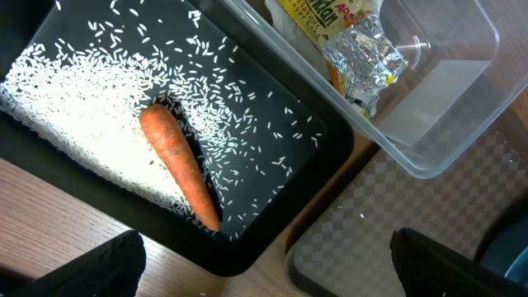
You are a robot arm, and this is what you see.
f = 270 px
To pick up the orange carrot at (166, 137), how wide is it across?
2.4 centimeters

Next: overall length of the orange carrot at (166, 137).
13.2 centimeters

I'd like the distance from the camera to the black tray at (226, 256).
28.3 centimeters

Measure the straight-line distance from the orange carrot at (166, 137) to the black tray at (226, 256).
14.4 centimeters

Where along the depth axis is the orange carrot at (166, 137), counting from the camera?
22.1 centimeters

